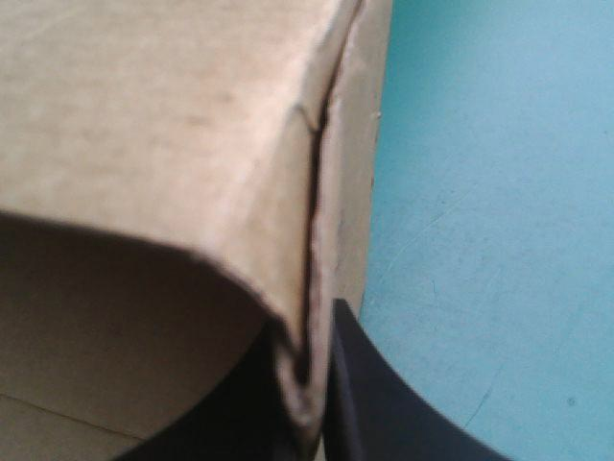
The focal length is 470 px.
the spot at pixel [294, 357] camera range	9.0 cm
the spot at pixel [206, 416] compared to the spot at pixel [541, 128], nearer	the spot at pixel [206, 416]
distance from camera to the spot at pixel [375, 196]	28.6 cm
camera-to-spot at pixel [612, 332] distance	23.6 cm
